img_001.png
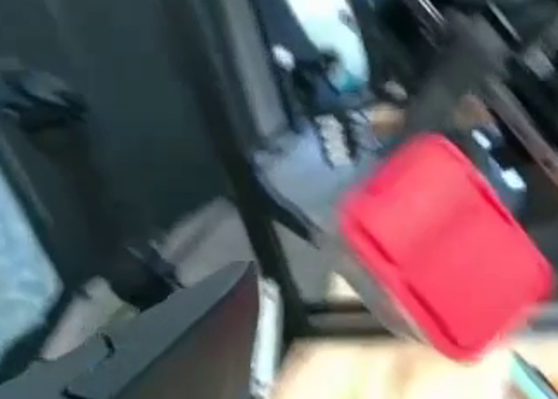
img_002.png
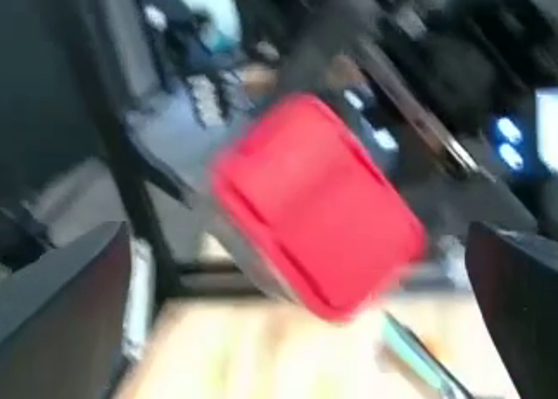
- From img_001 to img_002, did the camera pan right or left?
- right
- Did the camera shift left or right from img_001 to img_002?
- right
